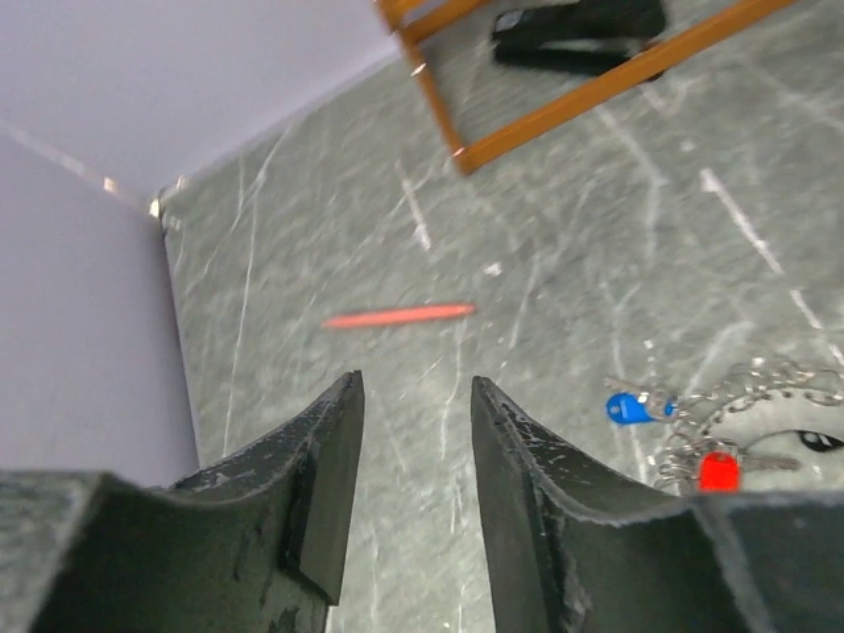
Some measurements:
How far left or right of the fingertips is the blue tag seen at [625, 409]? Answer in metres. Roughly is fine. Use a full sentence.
The side-to-side move that centers the gripper on the blue tag seen at [625, 409] is 0.14 m to the right.
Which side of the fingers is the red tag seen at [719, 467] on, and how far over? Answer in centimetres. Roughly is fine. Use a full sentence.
The lateral move that lines the hand up with the red tag seen at [719, 467] is 19 cm to the right.
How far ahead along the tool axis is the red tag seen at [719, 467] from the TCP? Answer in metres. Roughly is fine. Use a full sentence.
Along the tool axis, the red tag seen at [719, 467] sits beyond the tool tip by 0.06 m.
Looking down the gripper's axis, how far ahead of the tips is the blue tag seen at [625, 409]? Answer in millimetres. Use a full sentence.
Moving straight along its axis, the tool tip reaches the level of the blue tag seen at [625, 409] after 110 mm.
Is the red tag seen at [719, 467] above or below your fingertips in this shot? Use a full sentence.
In the shot, the red tag seen at [719, 467] is below the fingertips.
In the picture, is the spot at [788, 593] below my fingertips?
Yes.
